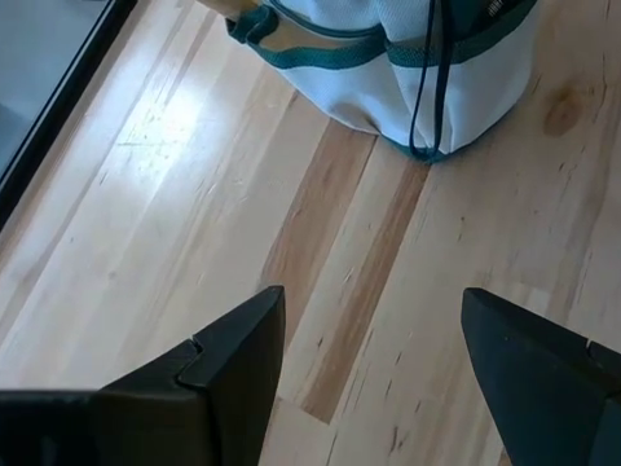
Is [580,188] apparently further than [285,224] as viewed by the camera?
No

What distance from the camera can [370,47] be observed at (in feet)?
0.621

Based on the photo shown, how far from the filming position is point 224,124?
369 millimetres

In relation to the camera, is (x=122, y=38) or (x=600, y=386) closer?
(x=600, y=386)

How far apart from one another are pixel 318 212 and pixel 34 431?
26.5 cm

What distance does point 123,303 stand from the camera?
34.3 cm

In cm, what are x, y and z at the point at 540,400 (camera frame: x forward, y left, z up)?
(6.9, -3.9, -2.9)

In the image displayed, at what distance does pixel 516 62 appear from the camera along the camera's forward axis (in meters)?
0.206

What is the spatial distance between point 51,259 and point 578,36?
1.523 feet

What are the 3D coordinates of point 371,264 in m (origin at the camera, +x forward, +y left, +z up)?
(0.268, -0.040, -0.020)

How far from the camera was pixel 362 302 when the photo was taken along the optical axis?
0.261 metres

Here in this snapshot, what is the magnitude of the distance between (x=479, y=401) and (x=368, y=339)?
7.0cm

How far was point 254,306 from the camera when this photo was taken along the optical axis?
0.300ft

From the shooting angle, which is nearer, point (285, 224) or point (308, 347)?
point (308, 347)

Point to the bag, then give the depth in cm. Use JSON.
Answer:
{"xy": [395, 65], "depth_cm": 19.1}

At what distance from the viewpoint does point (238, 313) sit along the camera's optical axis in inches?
3.43

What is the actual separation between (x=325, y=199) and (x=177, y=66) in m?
0.239

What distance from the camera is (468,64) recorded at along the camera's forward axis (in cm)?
18.5
